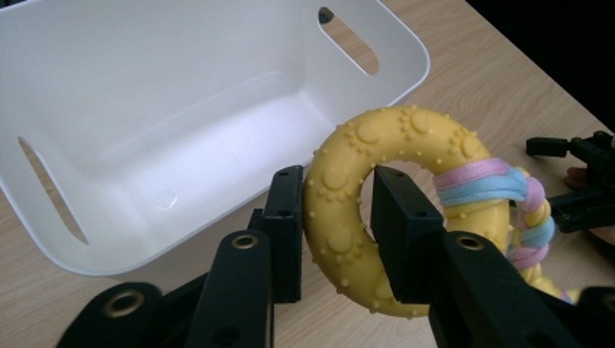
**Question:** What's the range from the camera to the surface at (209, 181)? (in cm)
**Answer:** 31.1 cm

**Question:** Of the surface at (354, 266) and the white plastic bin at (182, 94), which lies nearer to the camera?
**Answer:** The surface at (354, 266)

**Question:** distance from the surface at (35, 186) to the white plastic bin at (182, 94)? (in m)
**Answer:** 0.168 m

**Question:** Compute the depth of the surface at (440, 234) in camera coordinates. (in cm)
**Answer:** 7.4 cm

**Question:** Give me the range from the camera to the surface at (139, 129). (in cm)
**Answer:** 30.7 cm

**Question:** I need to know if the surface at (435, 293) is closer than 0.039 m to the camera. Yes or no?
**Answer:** No

